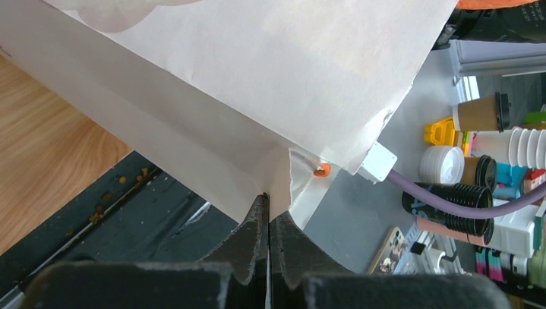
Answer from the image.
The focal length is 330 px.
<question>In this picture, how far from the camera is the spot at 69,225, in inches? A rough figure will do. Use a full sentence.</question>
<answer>Looking through the camera, the spot at 69,225 is about 12 inches away.</answer>
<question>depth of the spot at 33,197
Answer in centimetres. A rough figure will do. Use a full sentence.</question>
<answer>The z-distance from the camera to the spot at 33,197 is 27 centimetres.</answer>
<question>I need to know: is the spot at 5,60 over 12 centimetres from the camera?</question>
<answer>yes</answer>
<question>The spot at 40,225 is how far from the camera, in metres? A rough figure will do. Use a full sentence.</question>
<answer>Relative to the camera, the spot at 40,225 sits at a depth of 0.28 metres.</answer>
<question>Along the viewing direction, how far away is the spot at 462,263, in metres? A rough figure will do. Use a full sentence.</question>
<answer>In this image, the depth of the spot at 462,263 is roughly 0.89 metres.</answer>
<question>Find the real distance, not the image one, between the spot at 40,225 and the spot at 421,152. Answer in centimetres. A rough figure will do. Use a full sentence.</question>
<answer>The spot at 40,225 and the spot at 421,152 sit about 67 centimetres from each other.</answer>
